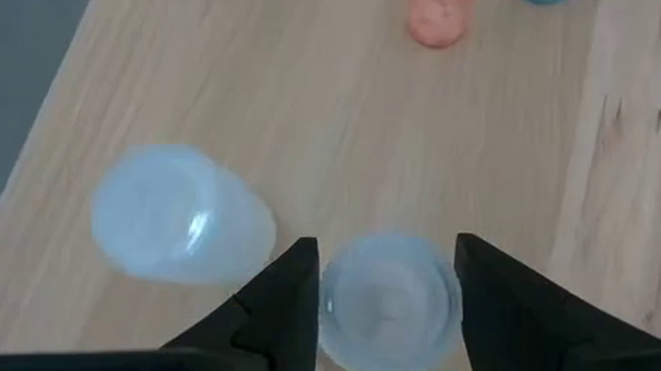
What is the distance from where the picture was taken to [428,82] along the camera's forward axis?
17.5cm

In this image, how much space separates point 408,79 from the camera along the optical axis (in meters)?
0.176

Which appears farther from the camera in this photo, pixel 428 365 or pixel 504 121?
pixel 504 121

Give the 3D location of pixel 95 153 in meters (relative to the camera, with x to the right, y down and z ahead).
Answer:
(-0.088, -0.012, 0.178)

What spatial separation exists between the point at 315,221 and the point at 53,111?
0.111 meters

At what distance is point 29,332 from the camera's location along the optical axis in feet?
0.542

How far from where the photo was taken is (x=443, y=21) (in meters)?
0.166

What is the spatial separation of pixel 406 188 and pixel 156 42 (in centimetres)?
11.4

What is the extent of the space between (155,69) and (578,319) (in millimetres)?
170

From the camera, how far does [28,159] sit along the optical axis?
0.179m

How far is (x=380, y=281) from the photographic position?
0.325 feet

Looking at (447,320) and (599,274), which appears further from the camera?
(599,274)

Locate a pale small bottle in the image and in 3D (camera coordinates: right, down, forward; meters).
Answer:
[389, 303], at (0.012, 0.024, 0.098)

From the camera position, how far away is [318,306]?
0.320ft

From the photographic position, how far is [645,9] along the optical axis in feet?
1.085

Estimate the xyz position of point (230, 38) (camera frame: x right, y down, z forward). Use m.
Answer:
(-0.039, -0.058, 0.185)

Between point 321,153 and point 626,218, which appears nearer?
point 321,153
